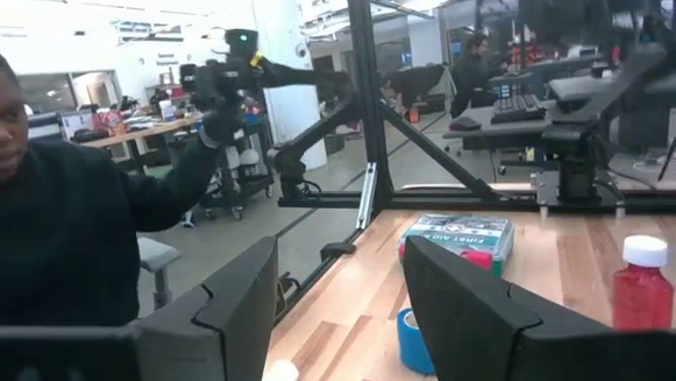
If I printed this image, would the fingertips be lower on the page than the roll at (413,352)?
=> No.
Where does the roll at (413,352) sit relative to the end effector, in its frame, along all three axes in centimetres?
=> Approximately 9.7 centimeters right, 23.0 centimeters down and 19.7 centimeters forward.
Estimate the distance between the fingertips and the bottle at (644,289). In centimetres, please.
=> That's about 39.2 centimeters.
